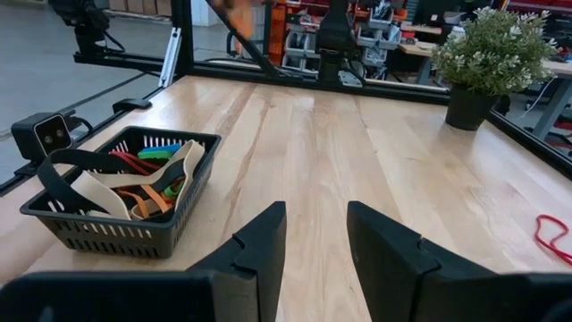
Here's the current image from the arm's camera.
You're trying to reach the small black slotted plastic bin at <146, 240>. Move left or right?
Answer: left
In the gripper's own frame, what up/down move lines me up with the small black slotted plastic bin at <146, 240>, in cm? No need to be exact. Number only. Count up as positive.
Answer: -8
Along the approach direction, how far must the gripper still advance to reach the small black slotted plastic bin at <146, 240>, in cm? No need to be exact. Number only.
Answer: 9
